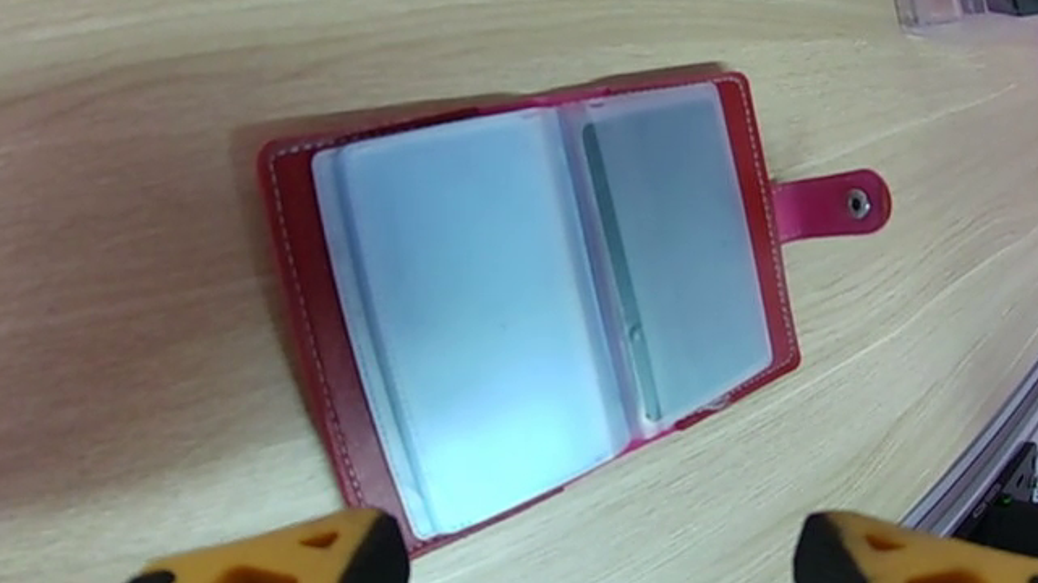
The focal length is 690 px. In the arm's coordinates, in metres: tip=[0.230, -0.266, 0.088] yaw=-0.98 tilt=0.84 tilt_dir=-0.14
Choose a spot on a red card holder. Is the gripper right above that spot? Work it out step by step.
Red card holder: pixel (638, 138)
Spot straight below the gripper: (416, 448)
Error right in the picture ≈ 0.064 m
Error up in the picture ≈ 0.079 m
Picture right, in the arm's axes = (cos(yaw), sin(yaw)) = (cos(-0.98), sin(-0.98)) = (0.557, -0.830)
Picture up, in the arm's axes = (-sin(yaw), cos(yaw)) = (0.830, 0.557)
Move = error right × picture right + error up × picture up = 0.064 × (0.557, -0.830) + 0.079 × (0.830, 0.557) = (0.101, -0.009) m
Target = tip + move = (0.230, -0.266) + (0.101, -0.009) = (0.331, -0.275) m
Distance to move = √(0.101² + (-0.009)²) = 0.101 m
Lined up (within 0.02 m)? 0.101 ≥ 0.02, so no
